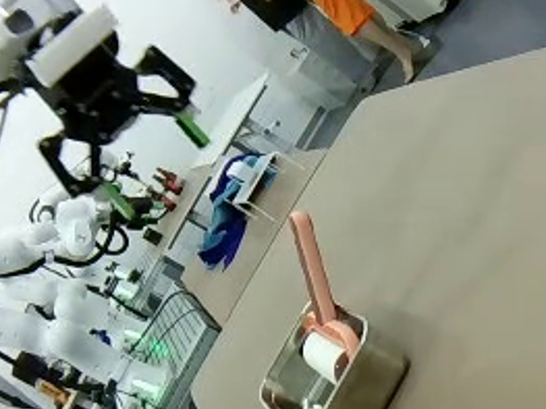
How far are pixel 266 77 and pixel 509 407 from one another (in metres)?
4.102

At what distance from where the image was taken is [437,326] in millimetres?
638

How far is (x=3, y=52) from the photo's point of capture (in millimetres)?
592

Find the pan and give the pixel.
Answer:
(333, 385)

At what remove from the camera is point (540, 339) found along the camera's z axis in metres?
0.499

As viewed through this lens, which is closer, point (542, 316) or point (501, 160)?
point (542, 316)

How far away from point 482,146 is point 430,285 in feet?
0.565

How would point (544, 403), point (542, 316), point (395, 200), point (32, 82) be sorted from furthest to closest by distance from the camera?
point (395, 200)
point (32, 82)
point (542, 316)
point (544, 403)

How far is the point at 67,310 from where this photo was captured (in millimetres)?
2281

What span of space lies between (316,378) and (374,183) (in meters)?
0.315

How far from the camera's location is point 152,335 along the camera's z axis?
2840 mm

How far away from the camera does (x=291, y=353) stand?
78.7cm

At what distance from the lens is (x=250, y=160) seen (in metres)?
2.532

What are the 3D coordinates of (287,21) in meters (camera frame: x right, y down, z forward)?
(0.062, -1.091, 4.438)

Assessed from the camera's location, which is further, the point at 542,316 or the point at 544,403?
the point at 542,316

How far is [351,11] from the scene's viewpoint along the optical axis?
424.3 centimetres

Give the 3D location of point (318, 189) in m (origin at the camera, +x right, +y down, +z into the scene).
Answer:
(0.074, -0.024, 1.237)

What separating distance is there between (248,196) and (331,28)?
2454mm
